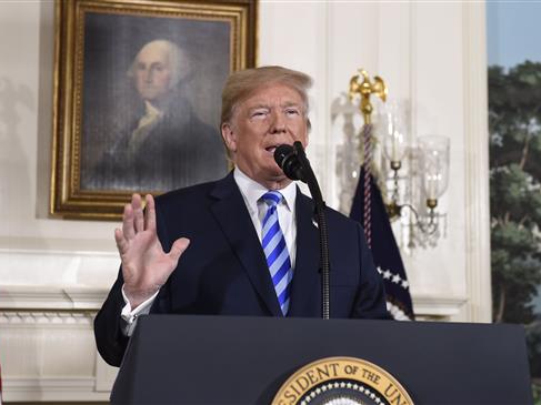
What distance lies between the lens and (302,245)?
2.54 m

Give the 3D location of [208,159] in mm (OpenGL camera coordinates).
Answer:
(-296, 206, -4728)

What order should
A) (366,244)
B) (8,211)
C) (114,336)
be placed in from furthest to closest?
1. (8,211)
2. (366,244)
3. (114,336)

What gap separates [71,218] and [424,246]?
1.74 metres

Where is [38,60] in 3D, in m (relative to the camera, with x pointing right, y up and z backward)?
(-1.08, 0.66, -4.63)

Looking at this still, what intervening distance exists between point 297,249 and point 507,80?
10.4 ft

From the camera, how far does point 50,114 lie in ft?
15.1

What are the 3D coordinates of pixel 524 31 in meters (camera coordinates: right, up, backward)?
(1.38, 0.93, -5.42)

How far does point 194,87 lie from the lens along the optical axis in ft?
15.6

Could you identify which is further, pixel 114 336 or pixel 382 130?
pixel 382 130

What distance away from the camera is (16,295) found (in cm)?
432

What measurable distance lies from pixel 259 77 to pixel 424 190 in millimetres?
2286

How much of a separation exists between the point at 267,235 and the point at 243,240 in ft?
0.29

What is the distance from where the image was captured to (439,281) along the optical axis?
4.99 m

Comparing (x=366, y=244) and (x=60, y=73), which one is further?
(x=60, y=73)

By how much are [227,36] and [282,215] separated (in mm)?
2336

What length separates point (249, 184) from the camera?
2.71 m

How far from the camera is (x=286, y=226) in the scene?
266cm

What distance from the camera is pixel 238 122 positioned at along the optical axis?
2.77 metres

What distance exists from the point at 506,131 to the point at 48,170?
2413 millimetres

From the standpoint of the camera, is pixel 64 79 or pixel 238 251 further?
pixel 64 79

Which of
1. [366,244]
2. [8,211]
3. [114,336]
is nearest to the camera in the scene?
[114,336]

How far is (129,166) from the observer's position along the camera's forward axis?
464 centimetres
